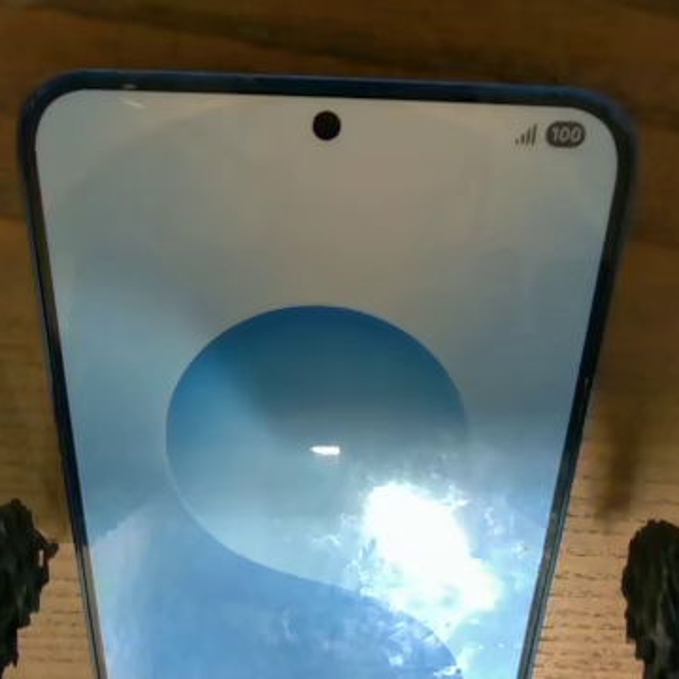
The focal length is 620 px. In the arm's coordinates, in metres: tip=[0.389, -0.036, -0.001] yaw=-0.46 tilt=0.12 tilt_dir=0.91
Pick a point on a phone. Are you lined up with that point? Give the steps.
Phone: pixel (331, 244)
Spot straight below the gripper: (327, 554)
Gap right in the picture ≈ 0.000 m
Gap up in the picture ≈ 0.049 m
Picture right, in the arm's axes = (cos(yaw), sin(yaw)) = (cos(-0.46), sin(-0.46)) = (0.896, -0.444)
Picture up, in the arm's axes = (-sin(yaw), cos(yaw)) = (0.444, 0.896)
Move = gap right · picture right + gap up · picture up = 0.000 · (0.896, -0.444) + 0.049 · (0.444, 0.896) = (0.022, 0.044) m
New position = tip + move = (0.389, -0.036) + (0.022, 0.044) = (0.411, 0.008) m
Length of the move = √(0.022² + 0.044²) = 0.049 m
Lined up (within 0.02 m)? 0.049 ≥ 0.02, so no
